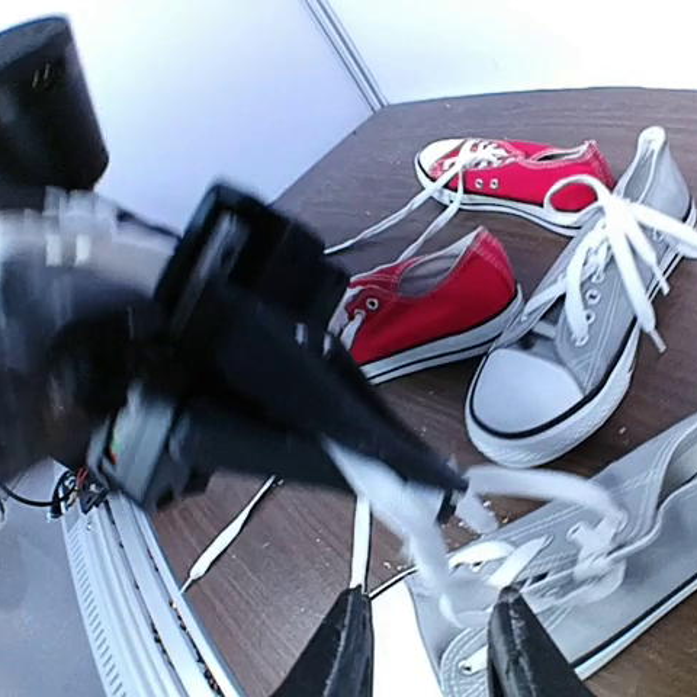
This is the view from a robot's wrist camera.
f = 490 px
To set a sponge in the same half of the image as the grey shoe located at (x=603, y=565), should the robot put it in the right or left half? Right.
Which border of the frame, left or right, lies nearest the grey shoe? Right.
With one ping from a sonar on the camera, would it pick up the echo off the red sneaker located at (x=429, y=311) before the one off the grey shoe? No.
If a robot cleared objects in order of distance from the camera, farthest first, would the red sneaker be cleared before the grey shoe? Yes.
